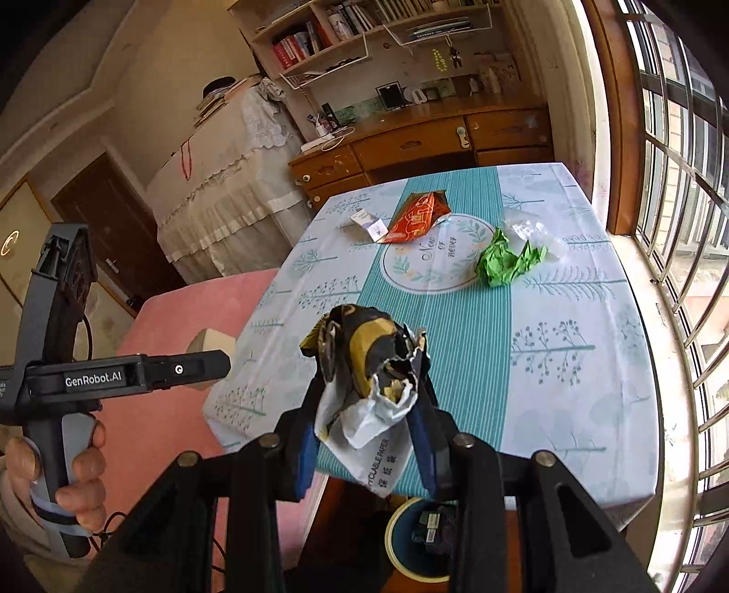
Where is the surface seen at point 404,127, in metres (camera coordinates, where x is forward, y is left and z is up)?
(0.908, -0.154, 0.727)

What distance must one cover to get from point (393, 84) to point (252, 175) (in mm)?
871

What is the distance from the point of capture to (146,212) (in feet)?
7.785

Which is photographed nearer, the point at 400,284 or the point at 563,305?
the point at 563,305

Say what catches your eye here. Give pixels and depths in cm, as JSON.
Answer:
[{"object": "bin", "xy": [406, 541], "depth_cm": 56.9}]

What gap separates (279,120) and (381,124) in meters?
0.578

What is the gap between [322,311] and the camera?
45.3 centimetres

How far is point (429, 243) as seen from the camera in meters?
0.455

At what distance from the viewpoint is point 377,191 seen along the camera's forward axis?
67.0 cm

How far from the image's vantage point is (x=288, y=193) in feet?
4.307

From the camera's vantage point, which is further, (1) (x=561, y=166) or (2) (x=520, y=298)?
(1) (x=561, y=166)

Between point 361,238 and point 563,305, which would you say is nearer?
point 563,305

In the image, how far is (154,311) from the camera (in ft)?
4.251

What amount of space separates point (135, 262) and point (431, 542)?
3.482 metres

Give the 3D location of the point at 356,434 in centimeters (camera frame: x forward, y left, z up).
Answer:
(9.2, 0.3, -4.2)

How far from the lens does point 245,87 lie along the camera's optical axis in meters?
1.001

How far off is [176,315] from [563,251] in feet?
4.569

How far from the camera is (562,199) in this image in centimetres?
39.1
